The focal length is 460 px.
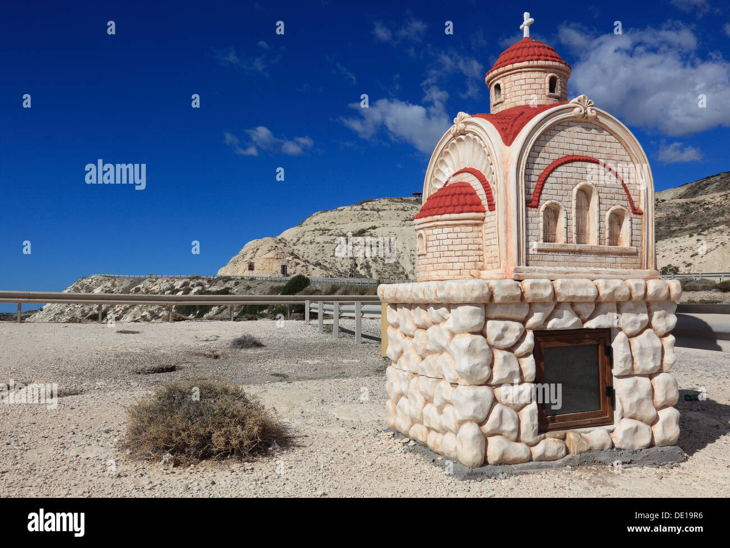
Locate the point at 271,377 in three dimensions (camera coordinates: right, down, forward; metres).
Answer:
(-1.91, 2.11, 9.35)

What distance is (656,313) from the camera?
5177 millimetres

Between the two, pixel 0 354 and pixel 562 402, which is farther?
pixel 0 354

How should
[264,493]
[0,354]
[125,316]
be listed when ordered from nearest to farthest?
[264,493] → [0,354] → [125,316]

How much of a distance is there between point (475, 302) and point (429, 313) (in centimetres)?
67

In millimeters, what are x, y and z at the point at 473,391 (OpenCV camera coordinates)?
(1055, 1137, 4464)

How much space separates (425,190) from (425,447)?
335 cm

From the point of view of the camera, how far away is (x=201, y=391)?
566 centimetres

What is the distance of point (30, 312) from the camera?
113 feet

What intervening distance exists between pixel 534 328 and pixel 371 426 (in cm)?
275

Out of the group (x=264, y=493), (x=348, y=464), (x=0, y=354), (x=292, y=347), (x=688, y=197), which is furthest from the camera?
(x=688, y=197)

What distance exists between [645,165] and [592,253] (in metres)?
1.37

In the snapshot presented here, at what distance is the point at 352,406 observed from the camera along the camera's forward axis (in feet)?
24.0

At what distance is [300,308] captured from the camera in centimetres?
2353

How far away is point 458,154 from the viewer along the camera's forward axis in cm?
573

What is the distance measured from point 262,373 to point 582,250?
22.8 ft

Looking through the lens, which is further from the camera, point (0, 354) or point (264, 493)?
point (0, 354)

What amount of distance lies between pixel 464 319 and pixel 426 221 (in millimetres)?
1293

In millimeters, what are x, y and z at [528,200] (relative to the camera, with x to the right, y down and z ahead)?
(1746, -779, 4901)

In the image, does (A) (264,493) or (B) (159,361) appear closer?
(A) (264,493)

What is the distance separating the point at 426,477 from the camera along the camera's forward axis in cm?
454
